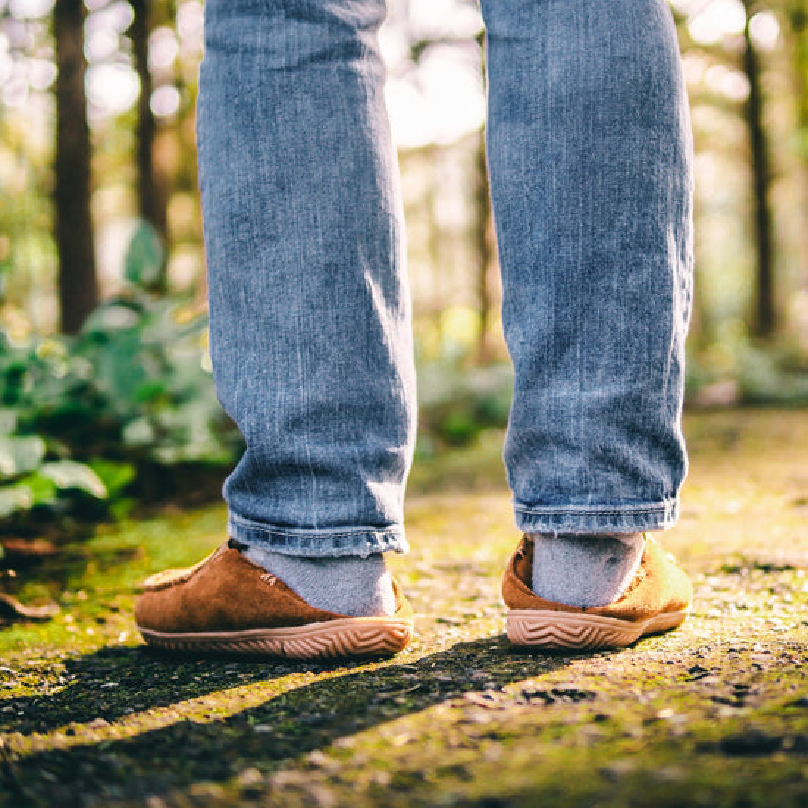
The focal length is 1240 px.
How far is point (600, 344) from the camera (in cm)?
94.9
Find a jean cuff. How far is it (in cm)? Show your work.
Pixel: (318, 539)
Endpoints: (228, 532), (409, 545)
Size in the image = sqrt((409 - 228)^2 + (545 - 532)^2) = 181 px
Actual size ≈ 14.3 cm
Distance = focal length * actual size / size in the image = 1240 * 14.3 / 181 = 98.0 cm
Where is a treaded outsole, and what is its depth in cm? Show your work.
Pixel: (297, 641)
Endpoints: (147, 641), (412, 638)
Size in the image = sqrt((412 - 147)^2 + (641 - 638)^2) = 265 px
Actual size ≈ 20.8 cm
Distance = focal length * actual size / size in the image = 1240 * 20.8 / 265 = 97.3 cm
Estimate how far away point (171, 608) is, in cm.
103.0
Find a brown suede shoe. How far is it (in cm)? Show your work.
Pixel: (256, 614)
Endpoints: (138, 597), (412, 635)
Size in the image = sqrt((412 - 138)^2 + (635 - 597)^2) = 277 px
Actual size ≈ 22.3 cm
Distance = focal length * actual size / size in the image = 1240 * 22.3 / 277 = 99.8 cm
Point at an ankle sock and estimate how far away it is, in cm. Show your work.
Pixel: (332, 581)
Endpoints: (241, 551), (394, 597)
Size in the image = sqrt((394 - 241)^2 + (597 - 551)^2) = 160 px
Actual size ≈ 12.7 cm
Distance = focal length * actual size / size in the image = 1240 * 12.7 / 160 = 98.4 cm
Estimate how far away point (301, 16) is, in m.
0.980
